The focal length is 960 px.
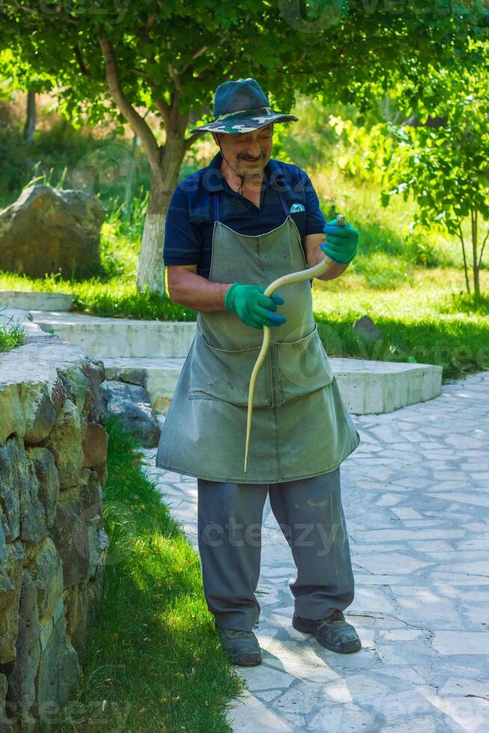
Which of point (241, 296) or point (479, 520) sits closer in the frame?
point (241, 296)

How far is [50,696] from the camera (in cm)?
276

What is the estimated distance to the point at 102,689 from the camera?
2.96 m

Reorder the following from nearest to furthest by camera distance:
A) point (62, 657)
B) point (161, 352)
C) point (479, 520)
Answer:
point (62, 657)
point (479, 520)
point (161, 352)

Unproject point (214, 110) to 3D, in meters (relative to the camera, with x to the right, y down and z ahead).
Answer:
(-0.10, -0.89, 3.32)

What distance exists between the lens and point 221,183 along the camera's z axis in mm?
3299

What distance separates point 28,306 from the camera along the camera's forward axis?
31.0 feet

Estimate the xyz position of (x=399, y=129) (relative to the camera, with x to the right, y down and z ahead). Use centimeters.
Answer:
(201, -307, 1240)

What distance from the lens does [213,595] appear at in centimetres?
335

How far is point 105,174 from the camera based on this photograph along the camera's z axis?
54.3 ft

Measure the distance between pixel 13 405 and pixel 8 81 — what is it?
34.0 ft

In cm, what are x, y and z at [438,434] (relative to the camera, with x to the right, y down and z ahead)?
(142, 50, 702)

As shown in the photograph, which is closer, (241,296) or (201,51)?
(241,296)

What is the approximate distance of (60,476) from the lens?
9.95 ft

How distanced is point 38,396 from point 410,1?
681 centimetres

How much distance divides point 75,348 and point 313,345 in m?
0.88

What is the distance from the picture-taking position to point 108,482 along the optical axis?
511cm

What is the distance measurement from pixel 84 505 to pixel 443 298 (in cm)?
1032

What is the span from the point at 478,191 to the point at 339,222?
9337mm

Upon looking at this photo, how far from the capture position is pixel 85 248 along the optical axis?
11.7 metres

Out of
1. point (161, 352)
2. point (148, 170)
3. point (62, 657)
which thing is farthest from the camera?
point (148, 170)

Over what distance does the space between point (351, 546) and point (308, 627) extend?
120 cm
